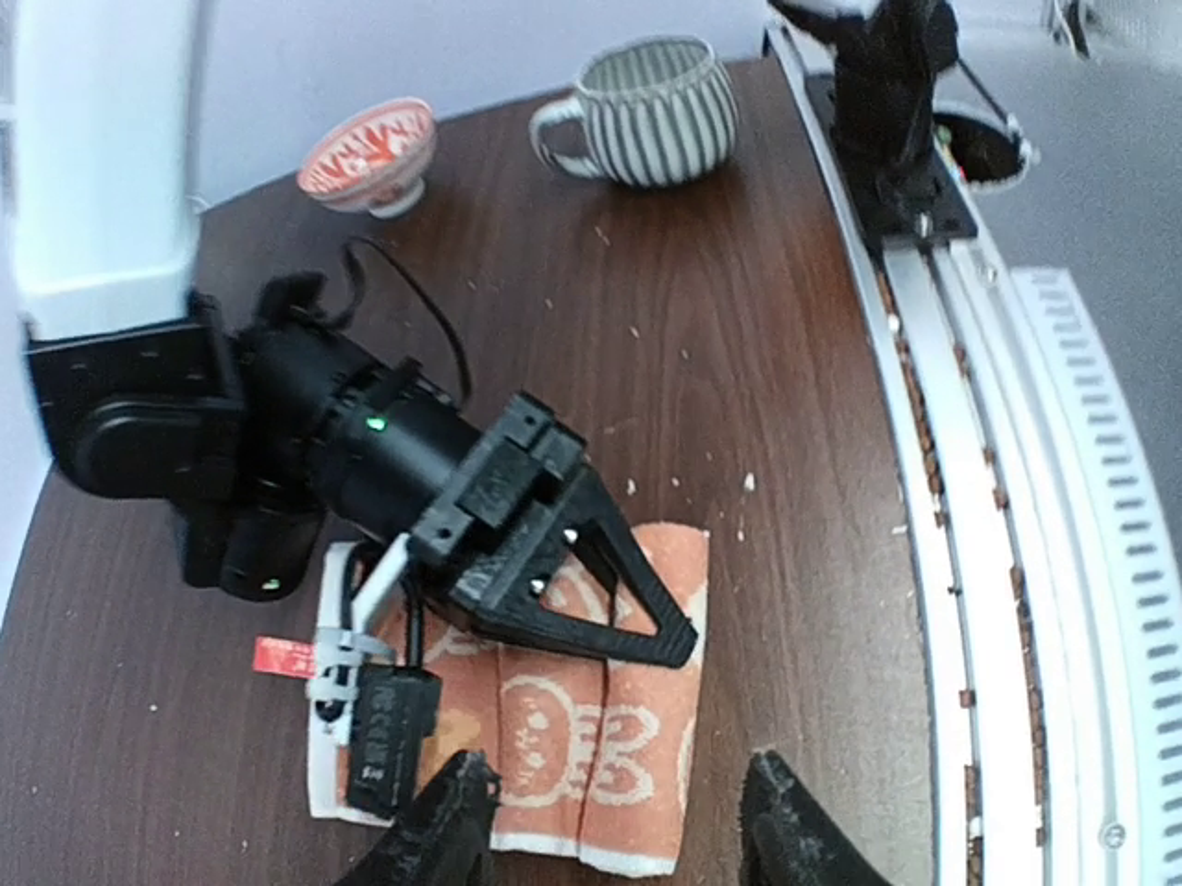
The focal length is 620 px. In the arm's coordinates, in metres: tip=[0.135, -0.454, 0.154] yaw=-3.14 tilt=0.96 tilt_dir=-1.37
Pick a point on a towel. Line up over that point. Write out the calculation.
Towel: at (588, 739)
Where the gripper would land: (712, 779)
Offset right in the image ~ -0.046 m
Offset up in the image ~ 0.016 m
Image right, in the arm's axes = (cos(yaw), sin(yaw)) = (cos(-3.14), sin(-3.14)) = (-1.000, -0.002)
Image up, in the arm's axes = (-sin(yaw), cos(yaw)) = (0.002, -1.000)
Move = offset right * image right + offset up * image up = -0.046 * (-1.000, -0.002) + 0.016 * (0.002, -1.000) = (0.046, -0.016) m
New position = tip + move = (0.135, -0.454) + (0.046, -0.016) = (0.181, -0.470) m
Length of the move = sqrt(0.046**2 + (-0.016)**2) = 0.049 m
Lined up already (within 0.02 m)? 0.049 >= 0.02, so no
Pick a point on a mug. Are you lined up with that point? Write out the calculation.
Mug: at (654, 106)
Where the gripper would land: (712, 779)
Offset right in the image ~ 0.004 m
Offset up in the image ~ 0.330 m
Image right, in the arm's axes = (cos(yaw), sin(yaw)) = (cos(-3.14), sin(-3.14)) = (-1.000, -0.002)
Image up, in the arm's axes = (-sin(yaw), cos(yaw)) = (0.002, -1.000)
Move = offset right * image right + offset up * image up = 0.004 * (-1.000, -0.002) + 0.330 * (0.002, -1.000) = (-0.003, -0.330) m
New position = tip + move = (0.135, -0.454) + (-0.003, -0.330) = (0.132, -0.784) m
Length of the move = sqrt((-0.003)**2 + (-0.330)**2) = 0.330 m
Lined up (within 0.02 m)? 0.330 >= 0.02, so no
